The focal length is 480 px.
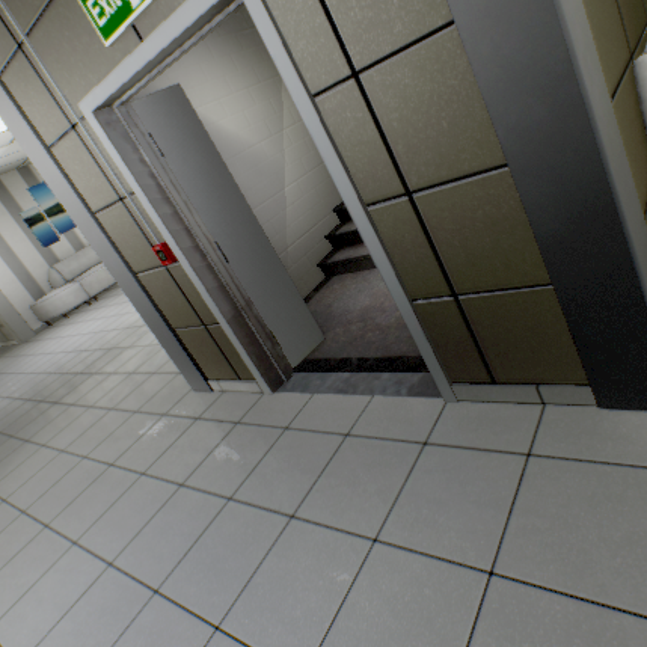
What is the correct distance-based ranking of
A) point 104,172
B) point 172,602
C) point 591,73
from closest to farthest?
point 591,73 < point 172,602 < point 104,172

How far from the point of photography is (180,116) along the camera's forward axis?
3040 mm

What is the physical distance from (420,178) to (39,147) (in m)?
2.74

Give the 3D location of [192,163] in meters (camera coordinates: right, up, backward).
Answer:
(-0.85, 1.06, -3.11)

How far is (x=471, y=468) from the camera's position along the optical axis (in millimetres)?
2089

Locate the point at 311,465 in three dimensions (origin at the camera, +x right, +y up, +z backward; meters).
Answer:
(-0.05, -0.72, -2.65)

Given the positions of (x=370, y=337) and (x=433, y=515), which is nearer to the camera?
(x=433, y=515)

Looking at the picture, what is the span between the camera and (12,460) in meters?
4.95

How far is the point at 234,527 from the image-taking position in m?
2.56

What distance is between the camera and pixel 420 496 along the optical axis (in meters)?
2.11

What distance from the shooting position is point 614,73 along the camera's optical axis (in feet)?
5.76

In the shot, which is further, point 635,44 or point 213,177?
point 213,177

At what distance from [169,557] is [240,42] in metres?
4.28

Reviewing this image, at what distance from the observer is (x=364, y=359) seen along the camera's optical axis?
10.7ft

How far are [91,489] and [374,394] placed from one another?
218 centimetres

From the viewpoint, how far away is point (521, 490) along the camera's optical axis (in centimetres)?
188

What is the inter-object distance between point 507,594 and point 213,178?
109 inches

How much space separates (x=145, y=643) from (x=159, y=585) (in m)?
0.27

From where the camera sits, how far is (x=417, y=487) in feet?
7.08

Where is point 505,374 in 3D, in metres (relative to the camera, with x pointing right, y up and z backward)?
(0.84, -0.22, -2.20)

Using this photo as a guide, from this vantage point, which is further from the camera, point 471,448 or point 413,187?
point 471,448

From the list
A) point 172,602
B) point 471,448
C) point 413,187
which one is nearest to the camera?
point 413,187

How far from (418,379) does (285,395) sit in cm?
101
